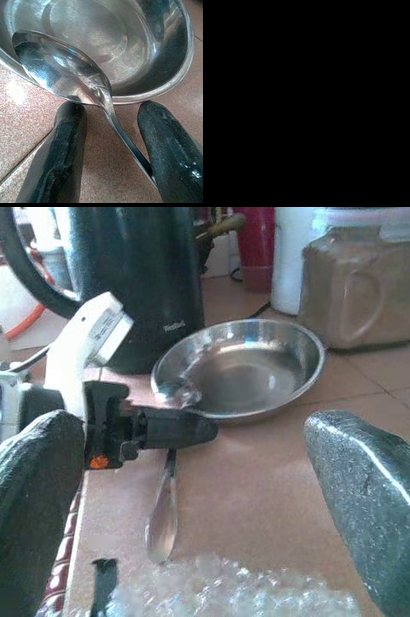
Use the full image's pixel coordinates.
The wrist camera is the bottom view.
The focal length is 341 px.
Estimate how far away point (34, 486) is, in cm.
6.8
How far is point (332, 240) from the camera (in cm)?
35.7
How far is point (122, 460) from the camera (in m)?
0.228
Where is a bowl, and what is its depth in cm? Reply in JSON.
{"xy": [238, 370], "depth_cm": 37.0}
